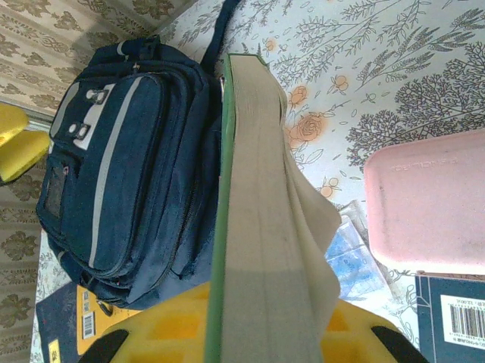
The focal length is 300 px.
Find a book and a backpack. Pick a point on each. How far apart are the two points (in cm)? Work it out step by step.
Book: at (273, 296), depth ≈ 5.4 cm
Backpack: at (126, 206), depth ≈ 29.7 cm
Offset across the image ≈ 12.4 cm
Depth offset = 29.7 - 5.4 = 24.3 cm
Distance = √(offset across the image² + depth offset²) = √(12.4² + 24.3²) = 27.3 cm
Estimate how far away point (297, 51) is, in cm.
31.8
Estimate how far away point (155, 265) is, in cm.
27.8
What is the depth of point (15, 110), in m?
0.24
